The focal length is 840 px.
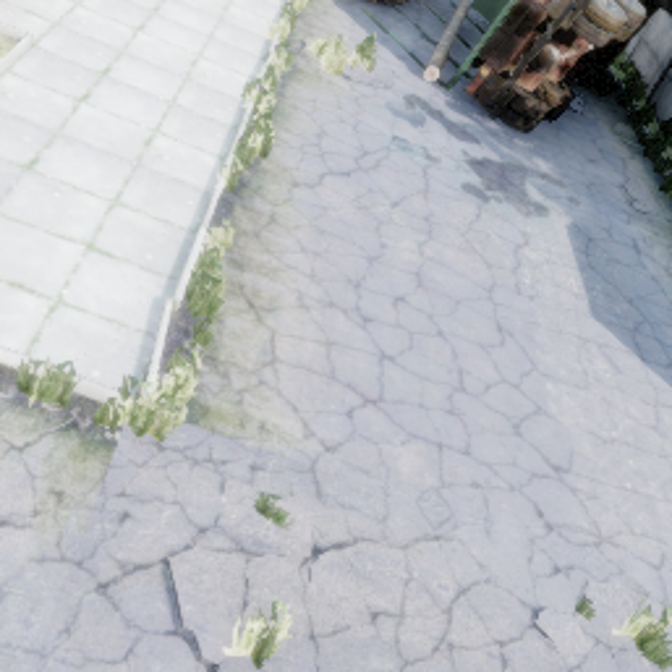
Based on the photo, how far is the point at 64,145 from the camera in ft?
32.9

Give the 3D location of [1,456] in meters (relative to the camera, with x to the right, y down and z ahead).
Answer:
(-2.59, 0.93, 6.38)

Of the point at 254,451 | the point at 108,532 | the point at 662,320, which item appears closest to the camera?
the point at 108,532

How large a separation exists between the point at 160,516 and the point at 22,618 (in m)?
1.35

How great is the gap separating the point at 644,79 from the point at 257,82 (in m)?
15.0

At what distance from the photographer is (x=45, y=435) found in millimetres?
6695

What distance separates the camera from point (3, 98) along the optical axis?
10.3 metres

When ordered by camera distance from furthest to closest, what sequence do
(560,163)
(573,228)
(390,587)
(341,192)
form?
(560,163), (573,228), (341,192), (390,587)

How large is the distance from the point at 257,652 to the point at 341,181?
7803mm

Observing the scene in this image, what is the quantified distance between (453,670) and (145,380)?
3646 millimetres

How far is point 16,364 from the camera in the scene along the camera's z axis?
7041 millimetres

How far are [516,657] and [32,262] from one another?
577cm

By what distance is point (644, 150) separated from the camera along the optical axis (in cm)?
1929

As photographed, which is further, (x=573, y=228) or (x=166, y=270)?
(x=573, y=228)

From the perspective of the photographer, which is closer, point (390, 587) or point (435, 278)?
point (390, 587)

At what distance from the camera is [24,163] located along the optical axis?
942cm

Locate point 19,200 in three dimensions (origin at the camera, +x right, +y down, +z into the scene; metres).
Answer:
(-3.37, -1.43, 8.88)

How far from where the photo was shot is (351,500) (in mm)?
7495

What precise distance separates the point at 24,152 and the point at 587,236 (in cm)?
915

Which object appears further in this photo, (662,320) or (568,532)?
(662,320)

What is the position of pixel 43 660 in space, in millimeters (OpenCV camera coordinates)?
(-1905, 2108, 5328)

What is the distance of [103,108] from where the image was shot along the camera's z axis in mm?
11054

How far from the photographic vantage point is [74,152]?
999cm
